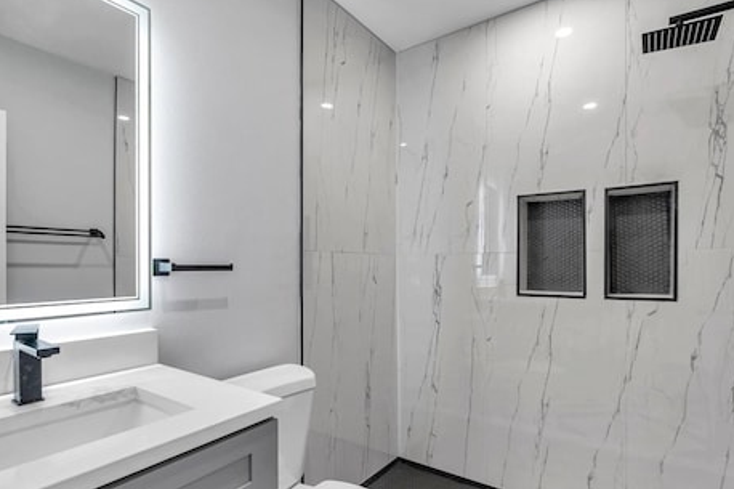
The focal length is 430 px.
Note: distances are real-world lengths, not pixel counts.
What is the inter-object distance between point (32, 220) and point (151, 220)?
12.3 inches

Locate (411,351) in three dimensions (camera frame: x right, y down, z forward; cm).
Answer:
(26, 65, 256)

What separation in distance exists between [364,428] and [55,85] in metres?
2.00

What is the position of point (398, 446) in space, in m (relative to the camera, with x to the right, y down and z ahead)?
(0.19, 1.24, 2.57)

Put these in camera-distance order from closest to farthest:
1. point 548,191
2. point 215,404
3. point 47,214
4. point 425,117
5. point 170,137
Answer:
point 215,404, point 47,214, point 170,137, point 548,191, point 425,117

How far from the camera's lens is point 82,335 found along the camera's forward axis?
3.89 feet

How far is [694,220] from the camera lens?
1.82m

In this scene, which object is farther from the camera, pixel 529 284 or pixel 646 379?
pixel 529 284

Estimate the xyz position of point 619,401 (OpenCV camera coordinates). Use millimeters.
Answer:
(1138, 715, 1936)

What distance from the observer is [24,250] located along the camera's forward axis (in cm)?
111

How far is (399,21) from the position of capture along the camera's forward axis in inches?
93.3

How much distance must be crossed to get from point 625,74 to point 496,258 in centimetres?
100

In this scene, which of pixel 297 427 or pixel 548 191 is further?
pixel 548 191

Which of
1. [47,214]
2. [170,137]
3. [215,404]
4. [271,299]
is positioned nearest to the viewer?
[215,404]

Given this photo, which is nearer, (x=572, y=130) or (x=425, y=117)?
(x=572, y=130)

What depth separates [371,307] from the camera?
7.84 ft

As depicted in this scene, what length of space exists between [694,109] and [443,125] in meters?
1.13

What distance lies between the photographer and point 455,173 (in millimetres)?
2431

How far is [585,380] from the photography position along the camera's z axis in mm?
2017

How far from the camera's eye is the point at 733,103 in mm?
1772

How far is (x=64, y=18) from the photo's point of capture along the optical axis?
4.04 feet

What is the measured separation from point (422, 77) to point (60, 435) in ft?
7.88

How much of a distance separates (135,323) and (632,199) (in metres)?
2.10
